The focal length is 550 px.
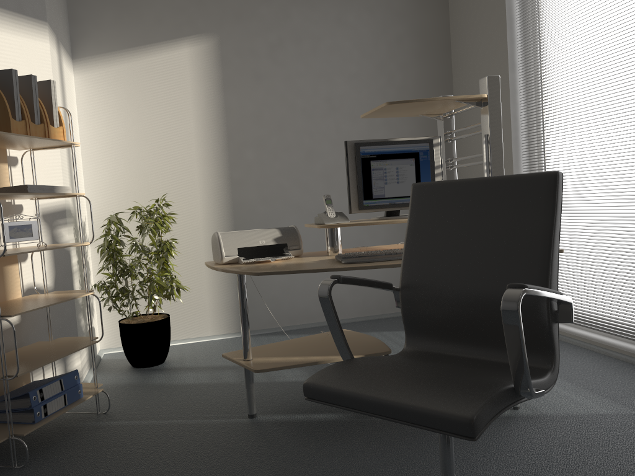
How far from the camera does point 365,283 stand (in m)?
1.67

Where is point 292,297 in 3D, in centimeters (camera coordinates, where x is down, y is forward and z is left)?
(48, 442, 20)

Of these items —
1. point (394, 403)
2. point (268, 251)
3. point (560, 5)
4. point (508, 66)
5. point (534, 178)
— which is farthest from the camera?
point (508, 66)

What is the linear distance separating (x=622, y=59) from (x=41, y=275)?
3498 mm

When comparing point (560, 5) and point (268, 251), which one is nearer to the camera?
point (268, 251)

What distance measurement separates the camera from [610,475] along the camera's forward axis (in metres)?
1.89

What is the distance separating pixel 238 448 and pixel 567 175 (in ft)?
8.59

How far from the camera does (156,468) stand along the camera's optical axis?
7.13ft

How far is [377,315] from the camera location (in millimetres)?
4604

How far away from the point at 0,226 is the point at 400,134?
3041mm

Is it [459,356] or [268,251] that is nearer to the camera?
[459,356]

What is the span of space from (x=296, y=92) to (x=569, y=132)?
2.02 meters

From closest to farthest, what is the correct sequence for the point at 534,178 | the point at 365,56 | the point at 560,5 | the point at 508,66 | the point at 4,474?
the point at 534,178
the point at 4,474
the point at 560,5
the point at 508,66
the point at 365,56

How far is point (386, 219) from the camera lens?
2851 mm

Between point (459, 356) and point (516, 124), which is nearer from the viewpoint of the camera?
point (459, 356)

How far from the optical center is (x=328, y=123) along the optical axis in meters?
4.43

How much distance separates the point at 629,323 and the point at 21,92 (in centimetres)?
341

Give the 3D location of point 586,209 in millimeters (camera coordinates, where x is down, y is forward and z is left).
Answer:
(-174, 3386, -1655)

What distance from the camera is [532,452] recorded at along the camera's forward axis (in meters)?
2.09

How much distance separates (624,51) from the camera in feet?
10.4

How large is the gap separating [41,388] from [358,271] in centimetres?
266

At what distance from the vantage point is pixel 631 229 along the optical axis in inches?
127

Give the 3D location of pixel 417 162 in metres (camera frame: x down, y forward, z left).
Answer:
(-0.39, 2.88, -0.52)
